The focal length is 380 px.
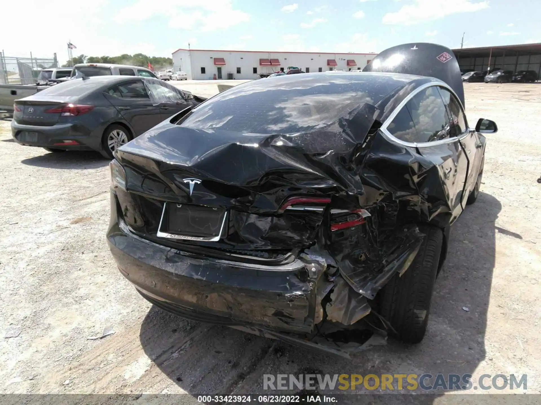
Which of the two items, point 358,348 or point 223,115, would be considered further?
point 223,115

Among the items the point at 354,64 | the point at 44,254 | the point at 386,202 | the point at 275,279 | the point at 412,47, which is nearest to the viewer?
the point at 275,279

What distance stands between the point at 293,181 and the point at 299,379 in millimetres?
1221

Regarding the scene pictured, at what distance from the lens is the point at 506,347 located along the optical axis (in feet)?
8.25

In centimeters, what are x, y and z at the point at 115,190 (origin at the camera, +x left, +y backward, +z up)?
(102, -250, 8)

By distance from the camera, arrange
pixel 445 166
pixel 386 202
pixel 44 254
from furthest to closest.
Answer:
pixel 44 254 > pixel 445 166 > pixel 386 202

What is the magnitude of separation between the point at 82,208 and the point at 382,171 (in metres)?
4.00

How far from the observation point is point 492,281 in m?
3.29

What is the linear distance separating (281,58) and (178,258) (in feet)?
251

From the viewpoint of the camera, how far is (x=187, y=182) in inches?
80.5

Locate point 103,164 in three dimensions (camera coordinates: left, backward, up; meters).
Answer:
(3.07, -6.99, 0.69)

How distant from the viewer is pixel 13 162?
23.4 feet

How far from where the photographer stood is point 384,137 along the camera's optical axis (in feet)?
7.55

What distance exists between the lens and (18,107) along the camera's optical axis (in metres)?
6.99

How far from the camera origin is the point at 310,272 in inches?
72.7

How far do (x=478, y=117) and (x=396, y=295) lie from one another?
497 inches

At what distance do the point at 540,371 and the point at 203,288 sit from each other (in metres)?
2.11

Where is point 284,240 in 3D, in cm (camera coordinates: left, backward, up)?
(-7, -194, -19)

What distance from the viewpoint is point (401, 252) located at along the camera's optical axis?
2.33 m

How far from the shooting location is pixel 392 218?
2320 millimetres

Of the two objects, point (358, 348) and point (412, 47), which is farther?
point (412, 47)

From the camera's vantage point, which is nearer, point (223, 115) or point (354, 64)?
point (223, 115)

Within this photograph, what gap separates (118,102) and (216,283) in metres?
6.28
